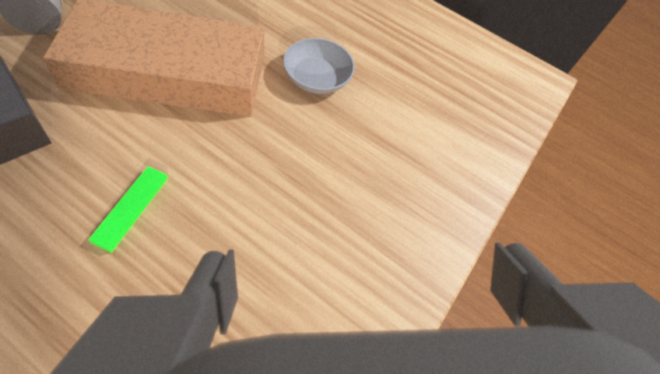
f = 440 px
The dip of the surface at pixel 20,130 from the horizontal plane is 90 degrees.
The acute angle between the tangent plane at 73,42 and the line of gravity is 90 degrees.
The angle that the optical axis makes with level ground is 58 degrees.
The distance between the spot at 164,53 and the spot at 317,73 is 5 in.
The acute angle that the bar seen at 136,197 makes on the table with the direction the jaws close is 66 degrees.
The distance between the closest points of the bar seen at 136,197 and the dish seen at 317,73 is 5 in.
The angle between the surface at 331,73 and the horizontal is 0 degrees.
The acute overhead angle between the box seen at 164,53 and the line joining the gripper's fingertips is 5 degrees.
